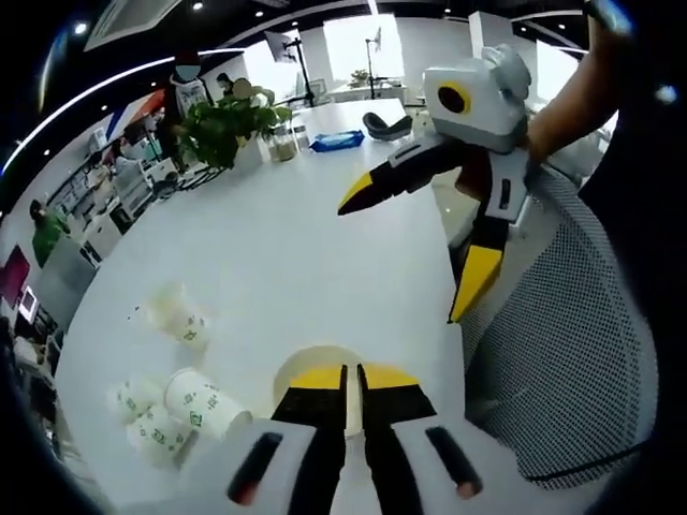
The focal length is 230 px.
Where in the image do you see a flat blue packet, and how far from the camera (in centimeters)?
[336,141], 66.4 centimeters

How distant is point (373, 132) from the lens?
0.66m

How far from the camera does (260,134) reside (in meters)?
0.67

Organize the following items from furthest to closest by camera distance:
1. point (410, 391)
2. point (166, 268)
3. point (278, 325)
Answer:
point (166, 268) > point (278, 325) > point (410, 391)

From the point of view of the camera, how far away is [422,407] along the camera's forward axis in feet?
0.21

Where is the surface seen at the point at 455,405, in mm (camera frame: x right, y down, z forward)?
(109, 152, 176)

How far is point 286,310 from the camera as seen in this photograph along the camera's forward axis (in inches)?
11.37

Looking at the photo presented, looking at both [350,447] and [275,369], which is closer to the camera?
[350,447]

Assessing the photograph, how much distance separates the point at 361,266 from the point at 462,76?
0.27 m

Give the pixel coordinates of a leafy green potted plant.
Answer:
[224, 122]

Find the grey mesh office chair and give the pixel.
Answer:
[569,354]

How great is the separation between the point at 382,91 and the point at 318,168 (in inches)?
114.58

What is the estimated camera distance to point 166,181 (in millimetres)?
726

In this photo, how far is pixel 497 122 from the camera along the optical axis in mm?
113

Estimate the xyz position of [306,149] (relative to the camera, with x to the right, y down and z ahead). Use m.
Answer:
(-0.150, -0.376, 0.727)

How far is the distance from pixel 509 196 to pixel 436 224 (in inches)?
9.37

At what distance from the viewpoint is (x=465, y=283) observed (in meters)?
0.13

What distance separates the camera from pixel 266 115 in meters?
0.56

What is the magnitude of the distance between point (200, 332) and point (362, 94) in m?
3.58

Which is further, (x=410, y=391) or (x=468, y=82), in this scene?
(x=468, y=82)
